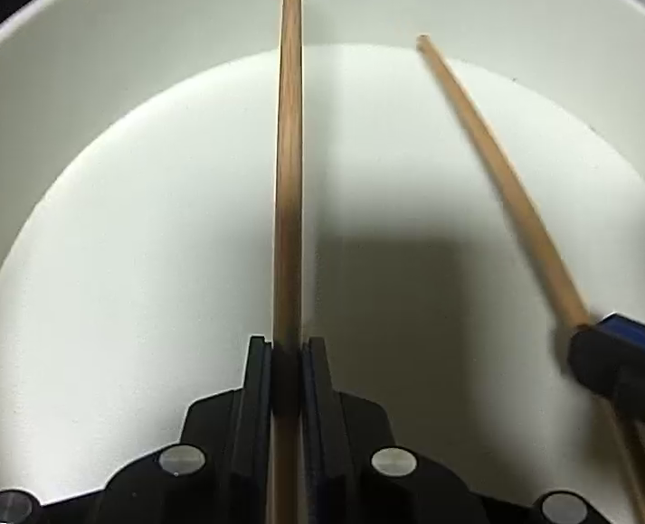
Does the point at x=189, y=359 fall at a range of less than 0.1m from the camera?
Nope.
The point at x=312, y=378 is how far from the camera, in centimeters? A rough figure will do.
That's 10cm.
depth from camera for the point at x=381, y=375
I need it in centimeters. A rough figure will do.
I'd estimate 16cm.
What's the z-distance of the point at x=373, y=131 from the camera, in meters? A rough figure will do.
Its depth is about 0.19m.
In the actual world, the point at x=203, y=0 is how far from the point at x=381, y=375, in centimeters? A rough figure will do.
Looks like 13cm.
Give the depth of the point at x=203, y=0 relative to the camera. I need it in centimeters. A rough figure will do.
The point at x=203, y=0 sits about 16cm away.
